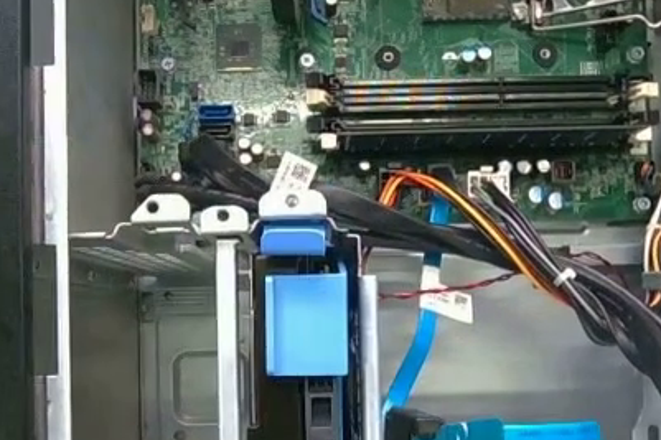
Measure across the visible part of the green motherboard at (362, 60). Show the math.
Real size ≈ 24.5 cm
Edge pixels: (139, 60), (648, 60)
Apparent size = 648 − 139 = 509 px
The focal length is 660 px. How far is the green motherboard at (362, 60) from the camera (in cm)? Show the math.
Depth = focal length × real size ÷ apparent size = 660 × 24.5 ÷ 509 = 31.8 cm
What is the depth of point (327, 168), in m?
0.313
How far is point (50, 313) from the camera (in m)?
0.160
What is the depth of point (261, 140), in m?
0.313
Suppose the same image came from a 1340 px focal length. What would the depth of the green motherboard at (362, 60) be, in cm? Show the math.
Depth = focal length × real size ÷ apparent size = 1340 × 24.5 ÷ 509 = 64.5 cm
